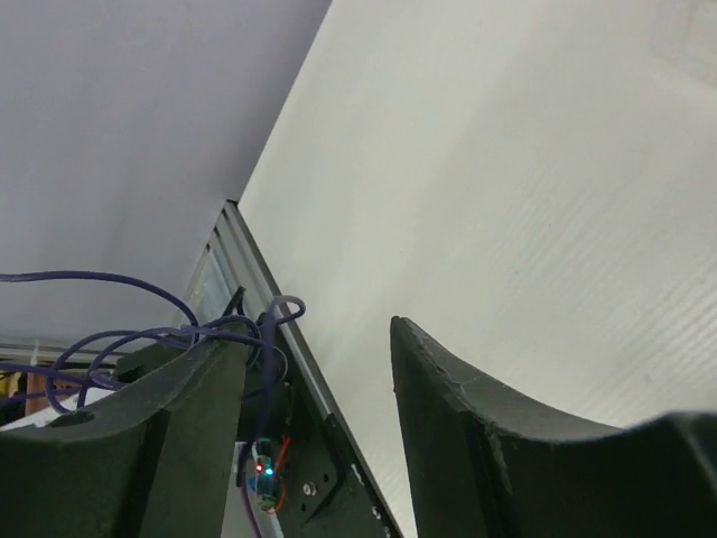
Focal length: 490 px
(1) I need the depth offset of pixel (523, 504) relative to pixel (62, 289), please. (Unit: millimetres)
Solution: -560 millimetres
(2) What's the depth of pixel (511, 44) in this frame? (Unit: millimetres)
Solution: 324 millimetres
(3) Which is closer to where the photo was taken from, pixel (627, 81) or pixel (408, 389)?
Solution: pixel (408, 389)
